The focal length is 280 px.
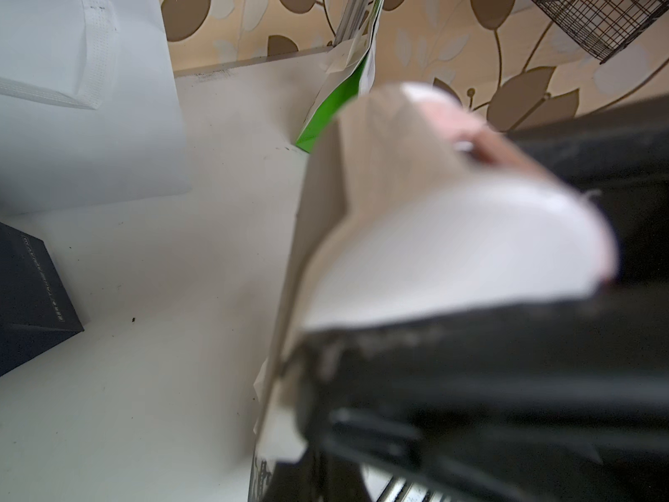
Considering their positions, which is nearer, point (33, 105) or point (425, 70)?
point (33, 105)

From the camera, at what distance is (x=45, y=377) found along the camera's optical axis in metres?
0.274

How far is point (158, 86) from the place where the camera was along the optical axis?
31.2 cm

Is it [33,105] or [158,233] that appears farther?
[158,233]

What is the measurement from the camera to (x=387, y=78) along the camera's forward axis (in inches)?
29.67

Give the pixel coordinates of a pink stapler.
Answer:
(460,234)

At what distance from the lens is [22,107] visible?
26.7 centimetres

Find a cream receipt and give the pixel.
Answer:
(325, 226)

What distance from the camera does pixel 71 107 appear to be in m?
0.285

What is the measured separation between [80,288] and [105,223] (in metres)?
0.086

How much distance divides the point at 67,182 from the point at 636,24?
78.4cm

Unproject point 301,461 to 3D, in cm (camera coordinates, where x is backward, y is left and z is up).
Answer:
(-6.6, 0.8, -4.6)

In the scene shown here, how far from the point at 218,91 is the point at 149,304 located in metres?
0.398

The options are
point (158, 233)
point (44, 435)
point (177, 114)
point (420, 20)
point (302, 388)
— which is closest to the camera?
point (302, 388)

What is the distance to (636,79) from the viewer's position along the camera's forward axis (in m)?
0.476

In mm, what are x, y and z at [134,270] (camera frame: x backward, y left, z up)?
(-346, 259, -23)

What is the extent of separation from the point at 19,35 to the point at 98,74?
2.32 inches

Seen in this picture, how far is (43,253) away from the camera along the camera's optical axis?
0.972 feet

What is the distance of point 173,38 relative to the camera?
0.483 m
